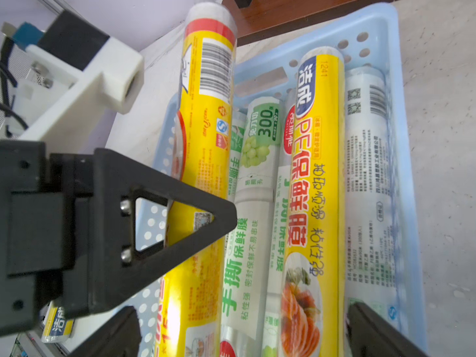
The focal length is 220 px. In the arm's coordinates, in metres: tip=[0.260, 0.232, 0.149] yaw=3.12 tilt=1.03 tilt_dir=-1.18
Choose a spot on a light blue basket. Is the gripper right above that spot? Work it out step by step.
Light blue basket: at (374, 21)
Going straight down, the gripper lands at: (290, 312)
Error right in the picture ≈ 0.087 m
Error up in the picture ≈ 0.187 m
Picture right, in the arm's axes = (cos(yaw), sin(yaw)) = (cos(3.12), sin(3.12)) = (-1.000, 0.022)
Picture up, in the arm's axes = (-sin(yaw), cos(yaw)) = (-0.022, -1.000)
Move = error right * picture right + error up * picture up = 0.087 * (-1.000, 0.022) + 0.187 * (-0.022, -1.000) = (-0.091, -0.185) m
New position = tip + move = (0.260, 0.232) + (-0.091, -0.185) = (0.169, 0.047) m
Length of the move = sqrt((-0.091)^2 + (-0.185)^2) = 0.206 m
Lined up (within 0.02 m)? 0.206 >= 0.02, so no
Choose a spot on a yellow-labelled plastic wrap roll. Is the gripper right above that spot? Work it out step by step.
Yellow-labelled plastic wrap roll: at (309, 341)
Going straight down, the gripper lands at: (290, 312)
Error right in the picture ≈ 0.009 m
Error up in the picture ≈ -0.014 m
Picture right, in the arm's axes = (cos(yaw), sin(yaw)) = (cos(3.12), sin(3.12)) = (-1.000, 0.022)
Picture up, in the arm's axes = (-sin(yaw), cos(yaw)) = (-0.022, -1.000)
Move = error right * picture right + error up * picture up = 0.009 * (-1.000, 0.022) + (-0.014) * (-0.022, -1.000) = (-0.009, 0.014) m
New position = tip + move = (0.260, 0.232) + (-0.009, 0.014) = (0.251, 0.246) m
Length of the move = sqrt((-0.009)^2 + 0.014^2) = 0.017 m
Lined up (within 0.02 m)? 0.017 < 0.02, so yes
